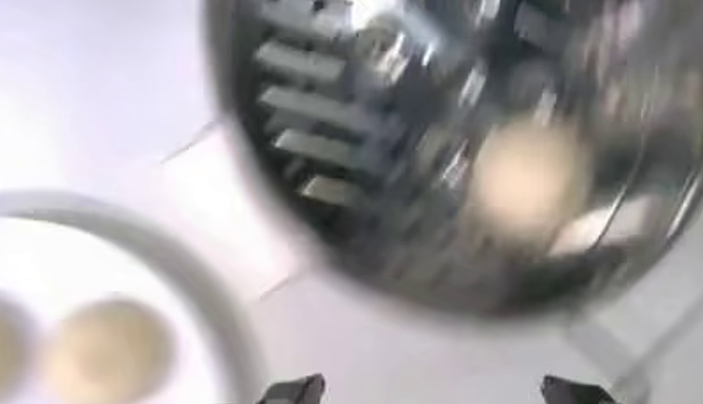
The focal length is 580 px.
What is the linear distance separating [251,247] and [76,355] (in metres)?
0.152

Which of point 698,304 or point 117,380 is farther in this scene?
point 698,304

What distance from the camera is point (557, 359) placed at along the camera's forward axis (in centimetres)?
51.2

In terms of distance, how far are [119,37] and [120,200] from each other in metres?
0.125

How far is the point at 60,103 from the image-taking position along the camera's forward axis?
46.4 centimetres

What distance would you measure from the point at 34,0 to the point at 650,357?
59.9 cm

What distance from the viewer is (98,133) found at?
0.466 meters

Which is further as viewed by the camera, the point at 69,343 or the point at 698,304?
the point at 698,304

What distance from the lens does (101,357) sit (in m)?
0.450

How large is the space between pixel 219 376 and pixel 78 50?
0.272m

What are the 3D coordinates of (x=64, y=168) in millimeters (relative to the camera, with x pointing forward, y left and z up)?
(461, 215, 24)

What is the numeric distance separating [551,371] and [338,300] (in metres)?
0.211

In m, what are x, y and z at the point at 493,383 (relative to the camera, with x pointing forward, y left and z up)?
(0.501, -0.128, -0.164)

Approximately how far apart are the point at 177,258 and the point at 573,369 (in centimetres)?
36.4

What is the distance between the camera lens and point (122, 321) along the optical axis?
1.488ft

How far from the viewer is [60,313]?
0.447m

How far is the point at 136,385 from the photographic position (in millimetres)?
453

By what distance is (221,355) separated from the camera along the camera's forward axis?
46.3cm

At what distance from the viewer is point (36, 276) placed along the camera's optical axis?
44.5cm

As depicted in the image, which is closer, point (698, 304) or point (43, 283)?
point (43, 283)

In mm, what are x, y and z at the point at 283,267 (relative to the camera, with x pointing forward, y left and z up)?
(480, 55, -54)
